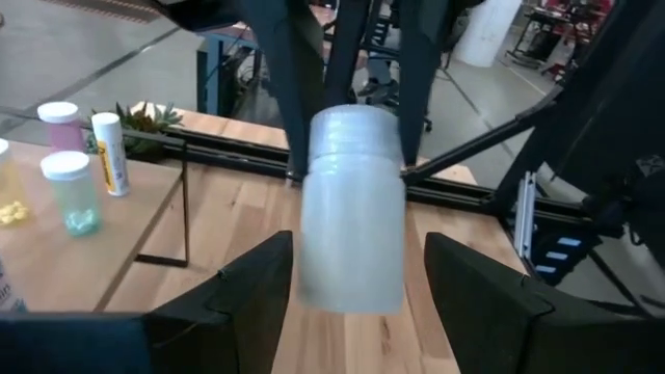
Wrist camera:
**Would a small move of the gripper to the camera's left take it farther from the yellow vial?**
No

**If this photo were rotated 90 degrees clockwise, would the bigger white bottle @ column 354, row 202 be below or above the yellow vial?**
Below

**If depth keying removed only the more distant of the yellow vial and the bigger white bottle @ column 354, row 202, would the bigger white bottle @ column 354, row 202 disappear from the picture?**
No

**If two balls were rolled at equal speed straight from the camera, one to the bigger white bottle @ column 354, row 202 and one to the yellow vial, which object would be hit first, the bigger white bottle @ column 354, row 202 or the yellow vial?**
The bigger white bottle

